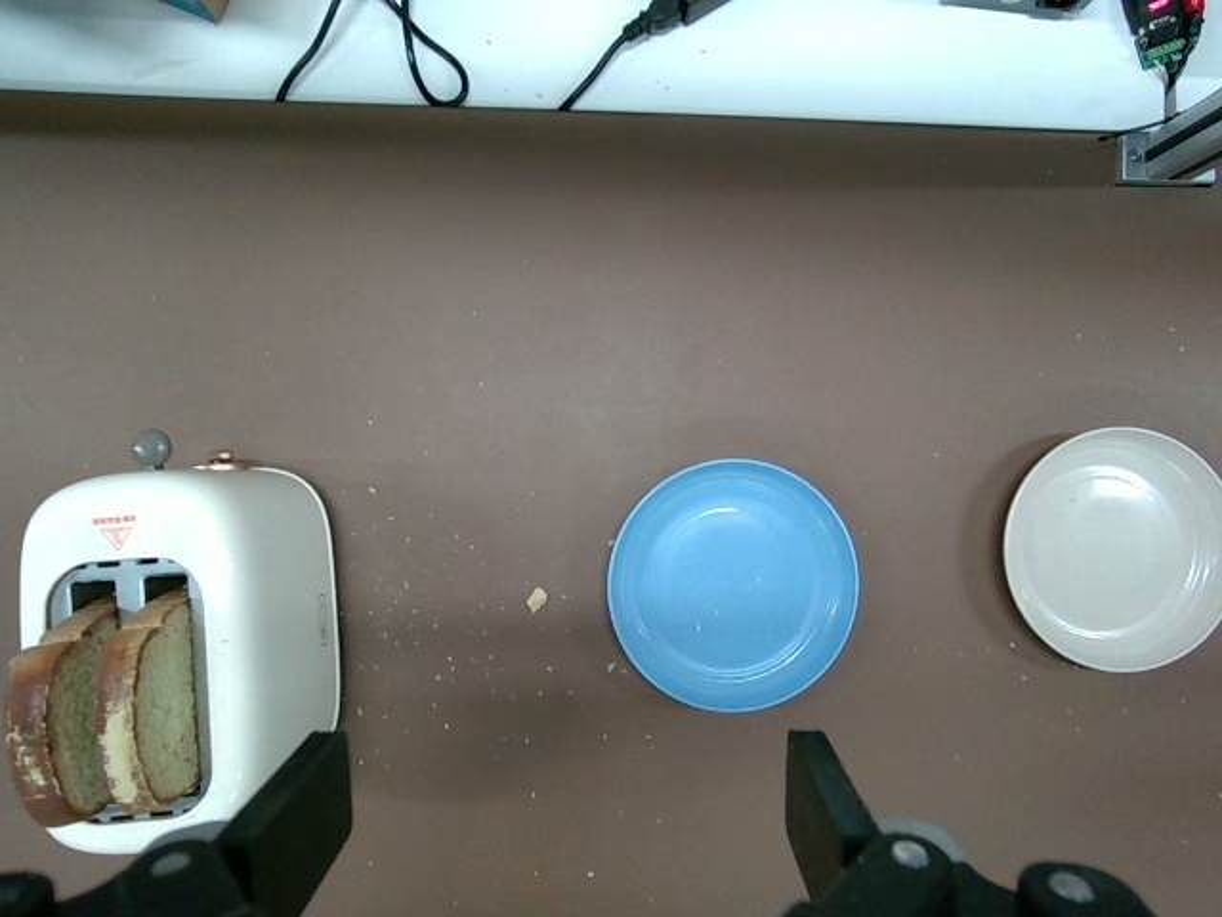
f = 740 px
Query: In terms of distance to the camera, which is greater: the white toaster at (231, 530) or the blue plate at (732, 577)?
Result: the blue plate
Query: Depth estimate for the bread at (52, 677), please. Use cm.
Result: 37.2 cm
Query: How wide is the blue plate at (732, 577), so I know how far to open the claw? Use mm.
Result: 198 mm
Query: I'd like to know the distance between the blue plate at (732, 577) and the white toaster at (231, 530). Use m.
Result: 0.361 m
